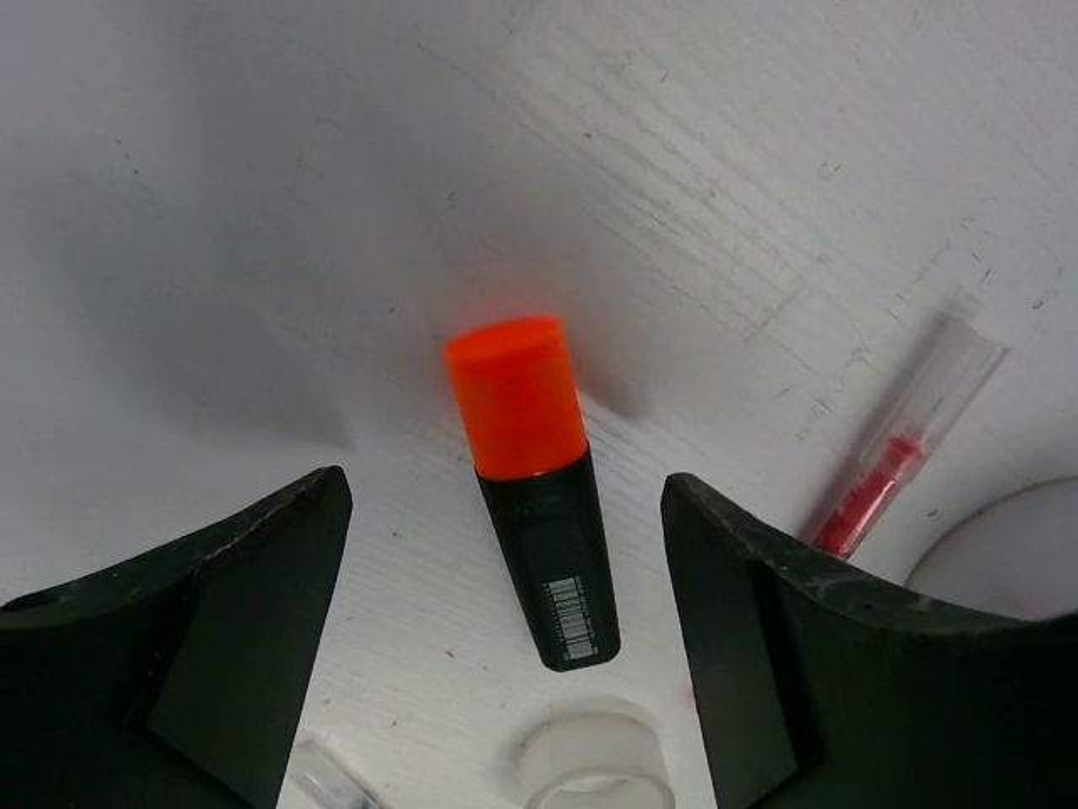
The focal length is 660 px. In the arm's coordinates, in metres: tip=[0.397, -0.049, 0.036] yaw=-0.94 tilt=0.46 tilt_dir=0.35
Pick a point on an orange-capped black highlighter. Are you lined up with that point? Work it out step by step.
Orange-capped black highlighter: pixel (538, 489)
Going straight down, the gripper lands at: (501, 481)
Gap right in the picture ≈ 0.008 m
Gap up in the picture ≈ -0.002 m
Picture right, in the arm's axes = (cos(yaw), sin(yaw)) = (cos(-0.94), sin(-0.94)) = (0.590, -0.808)
Picture up, in the arm's axes = (-sin(yaw), cos(yaw)) = (0.808, 0.590)
Move = gap right · picture right + gap up · picture up = 0.008 · (0.590, -0.808) + (-0.002) · (0.808, 0.590) = (0.003, -0.008) m
Target = tip + move = (0.397, -0.049) + (0.003, -0.008) = (0.400, -0.057) m
Length of the move = √(0.003² + (-0.008)²) = 0.009 m
Lined up (within 0.02 m)? 0.009 < 0.02, so yes
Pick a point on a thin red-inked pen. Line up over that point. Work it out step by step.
Thin red-inked pen: pixel (885, 464)
Going straight down, the gripper lands at: (501, 481)
Gap right in the picture ≈ 0.098 m
Gap up in the picture ≈ -0.005 m (measured in the arm's xy plane; from this camera angle, the point appears above the landing spot)
Picture right, in the arm's axes = (cos(yaw), sin(yaw)) = (cos(-0.94), sin(-0.94)) = (0.590, -0.808)
Picture up, in the arm's axes = (-sin(yaw), cos(yaw)) = (0.808, 0.590)
Move = gap right · picture right + gap up · picture up = 0.098 · (0.590, -0.808) + (-0.005) · (0.808, 0.590) = (0.054, -0.082) m
Target = tip + move = (0.397, -0.049) + (0.054, -0.082) = (0.451, -0.131) m
Length of the move = √(0.054² + (-0.082)²) = 0.098 m
Lined up already (within 0.02 m)? 0.098 ≥ 0.02, so no
